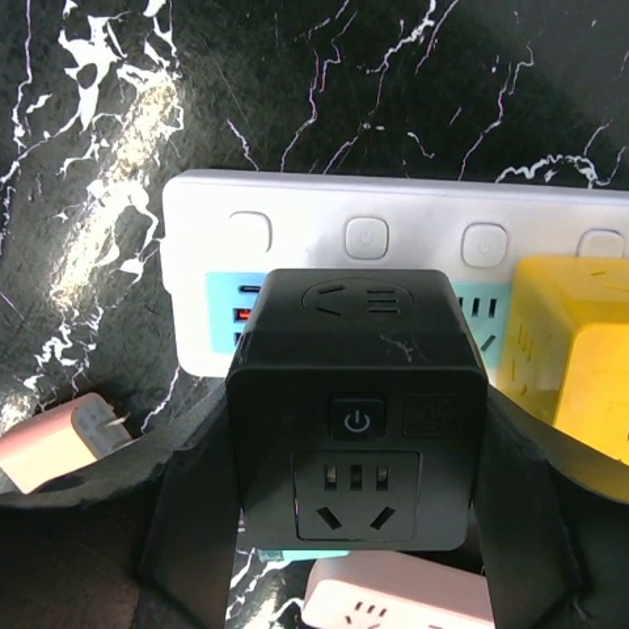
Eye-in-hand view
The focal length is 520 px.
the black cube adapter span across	5.9 centimetres
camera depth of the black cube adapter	11.3 centimetres
